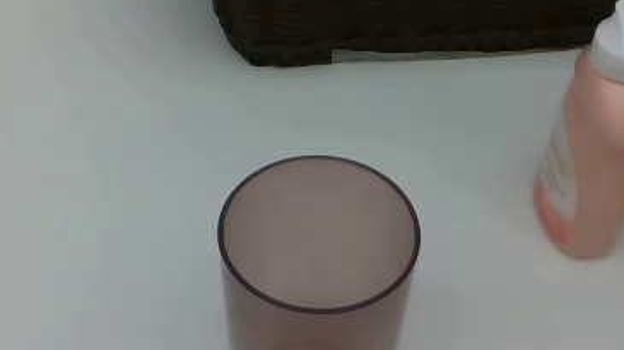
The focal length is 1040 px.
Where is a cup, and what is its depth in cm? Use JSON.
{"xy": [320, 287], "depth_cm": 41.3}
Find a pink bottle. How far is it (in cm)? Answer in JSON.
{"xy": [599, 142], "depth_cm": 42.5}
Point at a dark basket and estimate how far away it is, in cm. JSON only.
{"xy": [459, 4], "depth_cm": 52.3}
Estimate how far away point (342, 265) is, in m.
0.403
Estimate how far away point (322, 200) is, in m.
0.389
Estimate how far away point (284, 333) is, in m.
0.347
